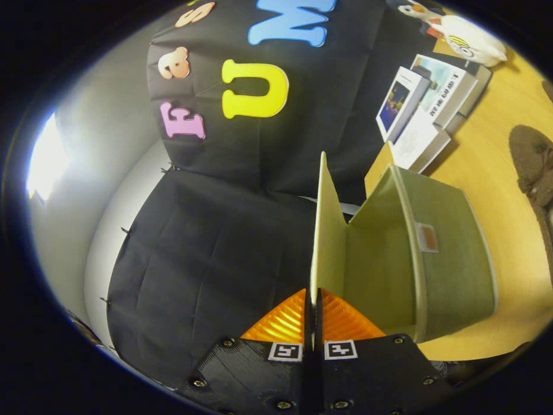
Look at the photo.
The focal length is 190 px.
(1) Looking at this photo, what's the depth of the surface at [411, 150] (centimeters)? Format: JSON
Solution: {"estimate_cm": 33.0}
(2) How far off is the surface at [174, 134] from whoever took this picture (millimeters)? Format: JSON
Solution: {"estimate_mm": 1009}
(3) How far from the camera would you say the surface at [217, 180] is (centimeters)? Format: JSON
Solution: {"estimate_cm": 115.2}
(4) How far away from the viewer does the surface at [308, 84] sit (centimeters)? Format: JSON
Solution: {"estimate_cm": 59.4}
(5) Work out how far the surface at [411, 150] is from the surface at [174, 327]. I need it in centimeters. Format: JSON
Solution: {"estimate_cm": 109.4}
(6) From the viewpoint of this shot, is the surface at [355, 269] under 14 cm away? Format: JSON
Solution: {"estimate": false}
